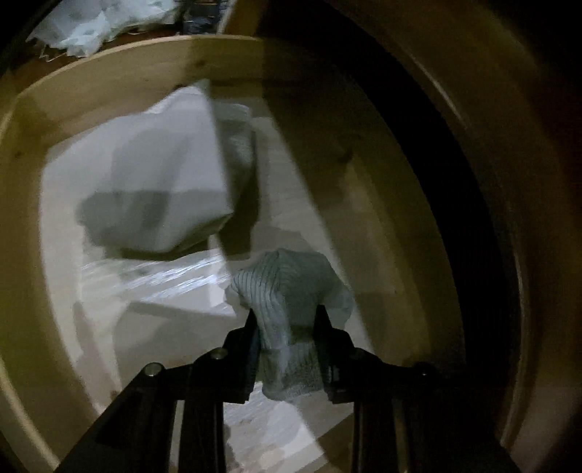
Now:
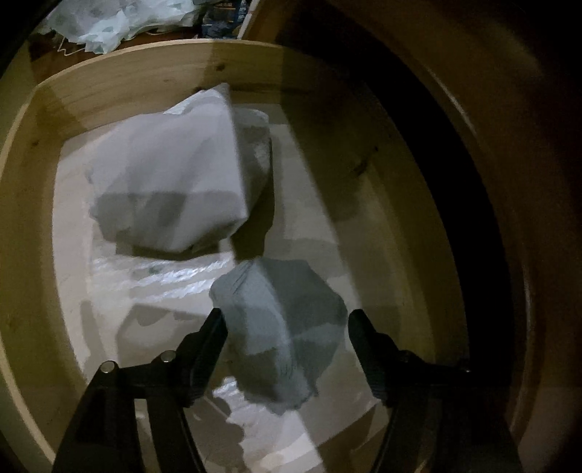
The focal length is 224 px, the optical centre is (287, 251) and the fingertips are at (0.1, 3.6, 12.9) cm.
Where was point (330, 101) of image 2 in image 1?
[315, 90]
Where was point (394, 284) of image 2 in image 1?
[385, 271]
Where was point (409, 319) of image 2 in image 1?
[402, 307]
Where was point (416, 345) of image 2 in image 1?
[410, 335]
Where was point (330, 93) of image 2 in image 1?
[314, 82]
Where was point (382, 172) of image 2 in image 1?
[366, 160]
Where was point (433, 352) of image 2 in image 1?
[428, 343]
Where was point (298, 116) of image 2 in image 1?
[281, 108]
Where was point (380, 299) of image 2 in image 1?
[372, 288]
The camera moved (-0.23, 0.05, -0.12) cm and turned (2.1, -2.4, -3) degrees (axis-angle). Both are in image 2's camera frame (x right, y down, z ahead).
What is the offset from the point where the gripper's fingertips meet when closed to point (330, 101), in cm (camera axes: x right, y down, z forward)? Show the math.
In image 1: (315, 90)
Lens distortion: too large to triangulate
Depth ≈ 21.0 cm
Right of the camera ≈ 4.9 cm
Down from the camera ≈ -17.0 cm
From the fingertips = (right, down, depth) − fingertips = (4.9, -17.0, 21.0) − (0.1, 3.6, 12.9) = (4.8, -20.6, 8.1) cm
Between the fingers? no
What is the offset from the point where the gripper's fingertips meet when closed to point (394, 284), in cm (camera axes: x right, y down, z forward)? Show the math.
In image 1: (385, 271)
Lens distortion: small
Without the rotation = (385, 271) rotated by (-2.1, 2.4, 3) degrees = (395, 285)
Shift in x = 395 − 394 = 1 px, too small to triangulate
Depth ≈ 23.4 cm
Right of the camera ≈ 12.4 cm
Down from the camera ≈ 3.8 cm
From the fingertips = (right, down, depth) − fingertips = (12.4, 3.8, 23.4) − (0.1, 3.6, 12.9) = (12.3, 0.2, 10.5) cm
Between the fingers? no
